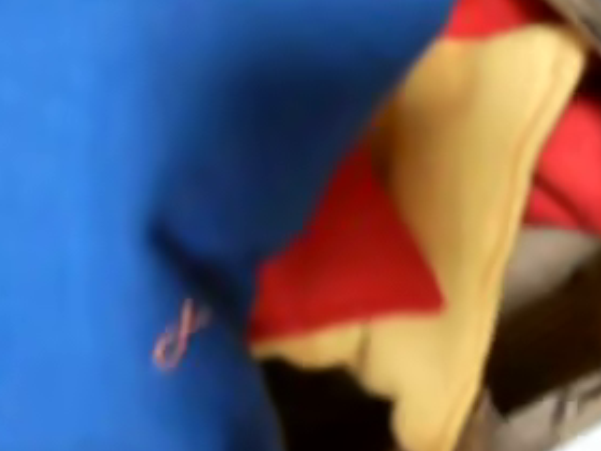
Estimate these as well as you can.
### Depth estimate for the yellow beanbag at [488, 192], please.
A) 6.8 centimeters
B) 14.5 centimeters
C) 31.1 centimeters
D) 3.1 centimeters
B

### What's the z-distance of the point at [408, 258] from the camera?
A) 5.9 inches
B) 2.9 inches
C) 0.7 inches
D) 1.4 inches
A

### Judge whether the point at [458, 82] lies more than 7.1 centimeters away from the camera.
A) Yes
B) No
A

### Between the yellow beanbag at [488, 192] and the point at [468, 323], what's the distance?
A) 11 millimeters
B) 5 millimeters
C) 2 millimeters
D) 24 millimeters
D

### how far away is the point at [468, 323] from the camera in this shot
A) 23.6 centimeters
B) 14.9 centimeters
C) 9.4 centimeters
B

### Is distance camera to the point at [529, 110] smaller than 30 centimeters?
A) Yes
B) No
A

